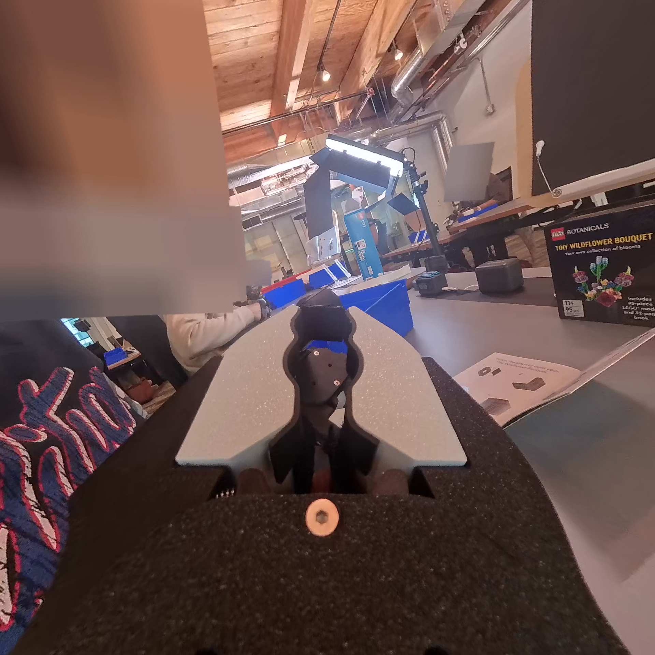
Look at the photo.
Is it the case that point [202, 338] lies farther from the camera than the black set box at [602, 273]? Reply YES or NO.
YES

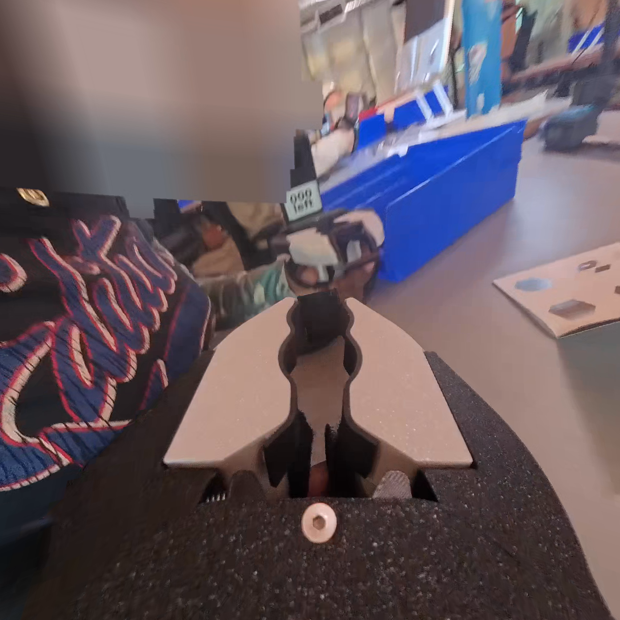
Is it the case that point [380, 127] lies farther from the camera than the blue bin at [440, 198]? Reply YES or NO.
YES

